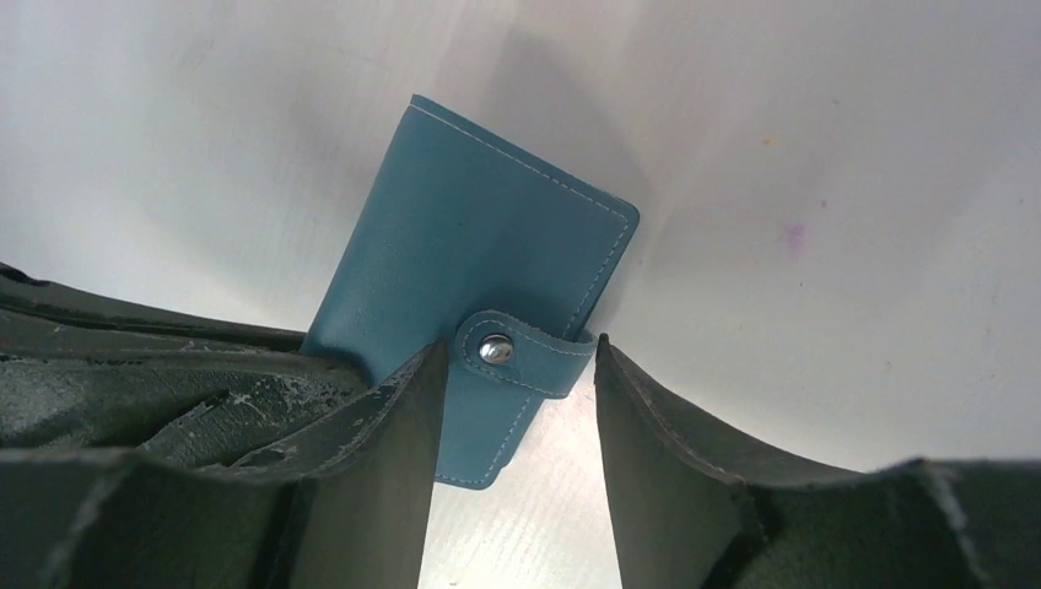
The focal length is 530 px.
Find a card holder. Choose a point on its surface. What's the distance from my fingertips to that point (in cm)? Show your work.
Where the fingertips would meet: pixel (519, 354), depth ≈ 14.9 cm
Card holder: pixel (489, 239), depth ≈ 14.3 cm
Forward = object depth − fingertip depth = 14.3 − 14.9 = -0.6 cm
Right of the fingertips ≈ -0.8 cm
Down from the fingertips ≈ -3.2 cm
Total distance = √(forward² + right² + down²) = √((-0.6)² + (-0.8)² + (-3.2)²) = 3.4 cm
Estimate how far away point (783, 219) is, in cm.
15.1
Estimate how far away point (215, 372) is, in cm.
12.4
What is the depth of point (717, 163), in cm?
15.4
